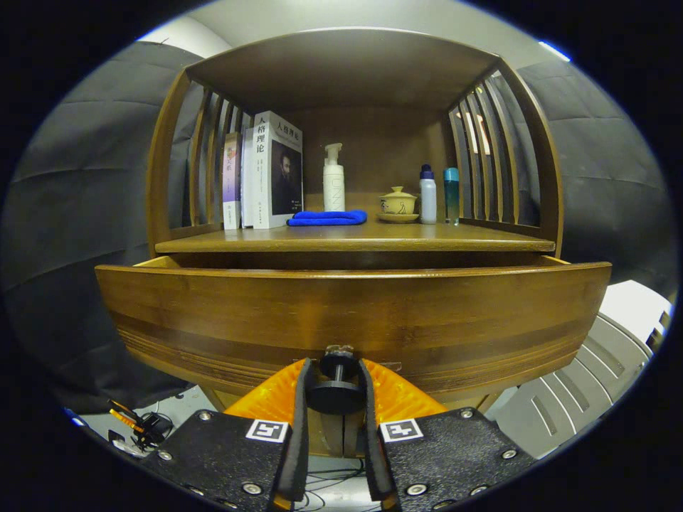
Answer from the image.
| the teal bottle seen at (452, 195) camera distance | 444 millimeters |
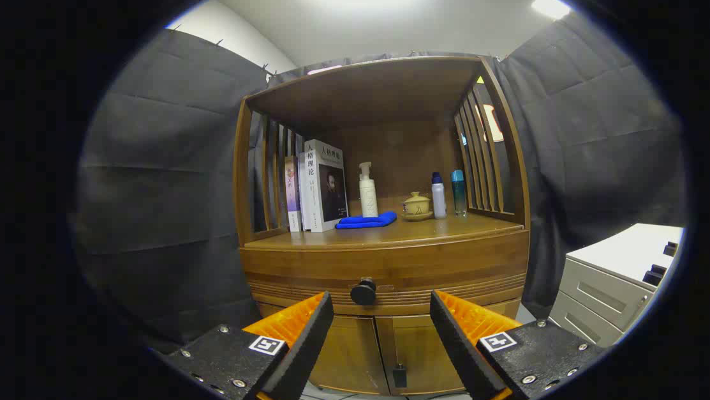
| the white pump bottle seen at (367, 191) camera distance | 565 millimeters |
